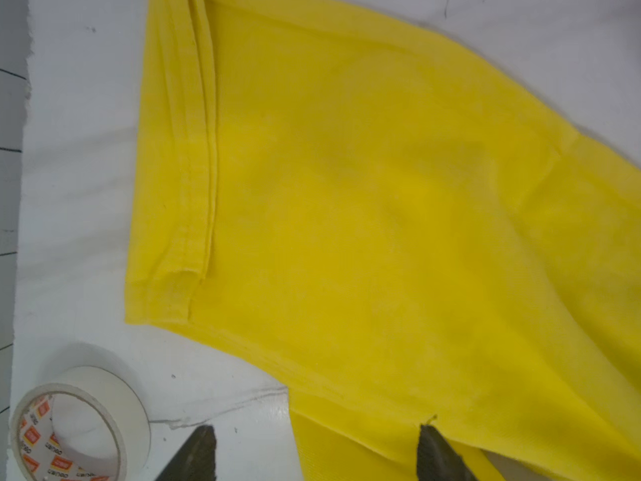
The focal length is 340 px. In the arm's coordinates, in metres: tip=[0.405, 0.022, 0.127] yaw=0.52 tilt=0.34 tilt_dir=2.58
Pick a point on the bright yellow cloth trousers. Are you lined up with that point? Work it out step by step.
Bright yellow cloth trousers: at (388, 233)
Going straight down, the gripper lands at: (326, 303)
Gap right in the picture ≈ 0.036 m
Gap up in the picture ≈ 0.042 m
Picture right, in the arm's axes = (cos(yaw), sin(yaw)) = (cos(0.52), sin(0.52)) = (0.868, 0.497)
Picture up, in the arm's axes = (-sin(yaw), cos(yaw)) = (-0.497, 0.868)
Move = gap right × picture right + gap up × picture up = 0.036 × (0.868, 0.497) + 0.042 × (-0.497, 0.868) = (0.010, 0.054) m
Goal = tip + move = (0.405, 0.022) + (0.010, 0.054) = (0.415, 0.076) m
Length of the move = √(0.010² + 0.054²) = 0.055 m
Lined up (within 0.02 m)? 0.055 ≥ 0.02, so no
